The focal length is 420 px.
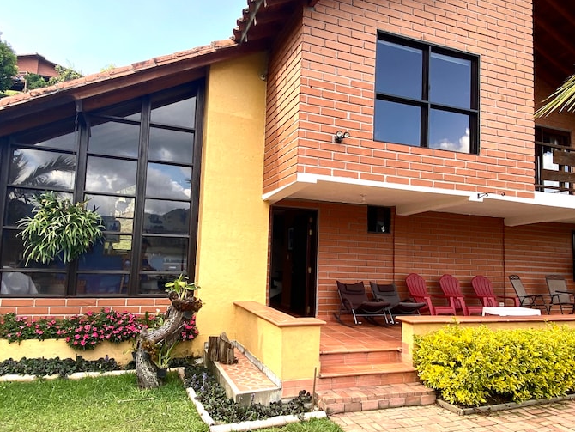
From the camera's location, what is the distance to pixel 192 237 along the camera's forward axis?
304 inches

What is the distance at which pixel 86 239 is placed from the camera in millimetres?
6867

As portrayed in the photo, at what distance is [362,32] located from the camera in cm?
690

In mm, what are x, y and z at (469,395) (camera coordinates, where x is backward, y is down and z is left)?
(-5384, 2309, -2334)

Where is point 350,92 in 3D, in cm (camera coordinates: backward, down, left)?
(-670, -195, -100)

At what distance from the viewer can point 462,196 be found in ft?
24.3

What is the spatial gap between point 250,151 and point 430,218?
14.9 feet

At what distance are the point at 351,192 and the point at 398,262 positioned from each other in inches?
107

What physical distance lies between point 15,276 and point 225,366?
3682mm

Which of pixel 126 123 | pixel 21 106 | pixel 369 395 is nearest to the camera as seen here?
pixel 369 395

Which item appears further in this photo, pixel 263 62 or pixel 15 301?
pixel 263 62

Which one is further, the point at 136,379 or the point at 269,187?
the point at 269,187

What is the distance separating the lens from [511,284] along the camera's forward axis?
33.6 ft

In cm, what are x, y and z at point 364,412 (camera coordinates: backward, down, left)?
(-530, 249, -97)

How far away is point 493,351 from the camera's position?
5634mm

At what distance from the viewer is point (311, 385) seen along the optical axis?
18.0ft

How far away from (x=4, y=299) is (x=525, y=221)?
10734 millimetres

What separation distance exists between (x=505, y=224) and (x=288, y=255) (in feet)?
18.0

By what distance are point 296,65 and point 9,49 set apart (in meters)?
40.9

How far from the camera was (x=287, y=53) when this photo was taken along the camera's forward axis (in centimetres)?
723

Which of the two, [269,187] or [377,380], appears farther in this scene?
[269,187]

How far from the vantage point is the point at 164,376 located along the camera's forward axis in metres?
6.44

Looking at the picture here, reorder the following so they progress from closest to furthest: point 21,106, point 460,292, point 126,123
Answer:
point 21,106 < point 126,123 < point 460,292
